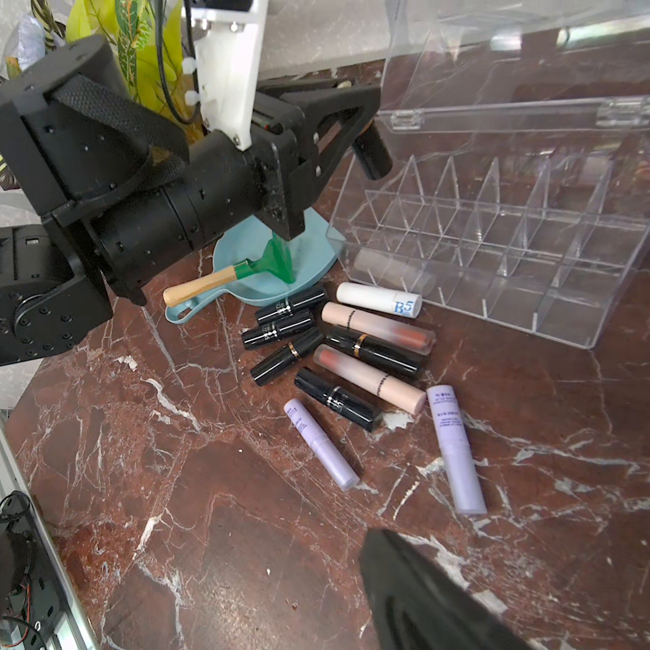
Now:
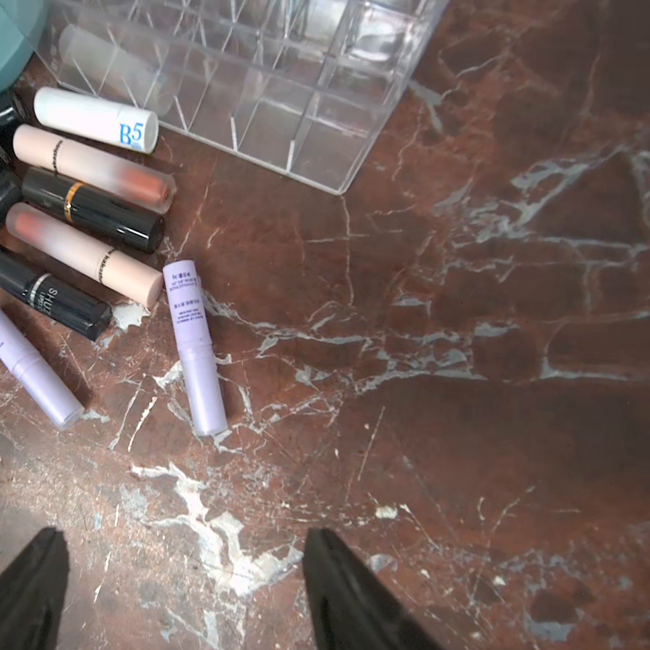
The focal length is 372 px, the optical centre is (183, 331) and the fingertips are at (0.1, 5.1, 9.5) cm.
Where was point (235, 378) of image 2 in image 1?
[492, 478]
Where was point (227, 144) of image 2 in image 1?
[478, 313]
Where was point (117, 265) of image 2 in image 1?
[392, 385]
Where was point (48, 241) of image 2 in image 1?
[341, 367]
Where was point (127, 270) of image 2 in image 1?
[399, 389]
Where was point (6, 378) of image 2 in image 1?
[300, 451]
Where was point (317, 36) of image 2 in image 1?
[552, 247]
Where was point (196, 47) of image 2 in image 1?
[454, 257]
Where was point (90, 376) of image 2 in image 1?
[363, 459]
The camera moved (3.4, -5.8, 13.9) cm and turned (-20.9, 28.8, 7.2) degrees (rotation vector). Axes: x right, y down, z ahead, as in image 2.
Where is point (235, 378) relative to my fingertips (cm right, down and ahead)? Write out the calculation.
Same point in image 1: (492, 478)
Lens distortion: small, but non-square pixels can throw off triangulation
Depth by eye ≈ 19.4 cm
Right of the camera ≈ 2.7 cm
Down from the camera ≈ 2.3 cm
Offset = (right, down, depth) - fingertips = (2.7, 2.3, 19.4) - (0.1, 5.1, 9.5) = (2.6, -2.8, 9.9) cm
Between the fingers? no
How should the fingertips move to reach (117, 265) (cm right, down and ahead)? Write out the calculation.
Same point in image 1: (392, 385)
Lens distortion: small
Corrected for the turn = (392, 385) rotated by (20.9, -28.8, -7.2) degrees = (183, 234)
Shift in x = 183 - 117 = 66 px
Pixels from centre = 183 - 183 = 0 px
Depth = (focal length · move right - pixels from centre · move ahead) / shift = (372 · 3.4 - 0 · 13.9) / 66 = (1264.8 - 0) / 66 = 1264.8 / 66 = 19.2 cm
Right of the camera ≈ -3.4 cm
Down from the camera ≈ -3.2 cm
Offset = (right, down, depth) - fingertips = (-3.4, -3.2, 19.2) - (0.1, 5.1, 9.5) = (-3.5, -8.3, 9.7) cm
Between the fingers? no
